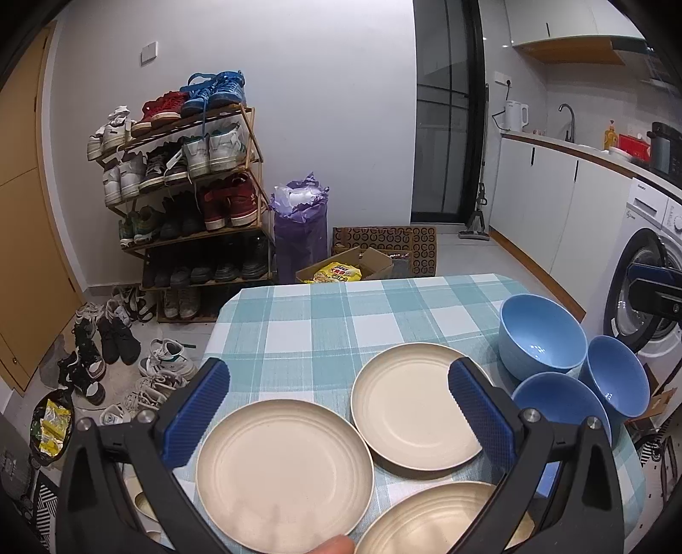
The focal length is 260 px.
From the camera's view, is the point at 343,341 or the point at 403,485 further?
the point at 343,341

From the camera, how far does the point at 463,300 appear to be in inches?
19.50

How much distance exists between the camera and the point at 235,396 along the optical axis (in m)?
0.321

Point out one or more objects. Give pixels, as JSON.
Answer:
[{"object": "washing machine", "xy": [616, 298]}]

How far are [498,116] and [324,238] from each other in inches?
65.31

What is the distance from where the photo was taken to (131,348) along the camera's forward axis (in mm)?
862

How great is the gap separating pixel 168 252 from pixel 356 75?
3.626 feet

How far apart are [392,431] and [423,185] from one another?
178.7 centimetres

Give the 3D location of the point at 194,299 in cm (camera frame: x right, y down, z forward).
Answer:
(-67.9, 8.0, 109.3)

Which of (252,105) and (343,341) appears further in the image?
(252,105)

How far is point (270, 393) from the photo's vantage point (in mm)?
330

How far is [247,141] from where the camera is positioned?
2.600ft

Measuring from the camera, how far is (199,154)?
68.0 centimetres

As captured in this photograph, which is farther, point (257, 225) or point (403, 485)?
point (257, 225)

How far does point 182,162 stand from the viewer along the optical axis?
717 mm

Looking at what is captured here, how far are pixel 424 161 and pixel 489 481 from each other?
6.047ft

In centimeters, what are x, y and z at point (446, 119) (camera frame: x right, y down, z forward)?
(74.4, -113.5, 145.6)

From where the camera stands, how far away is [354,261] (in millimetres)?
1036
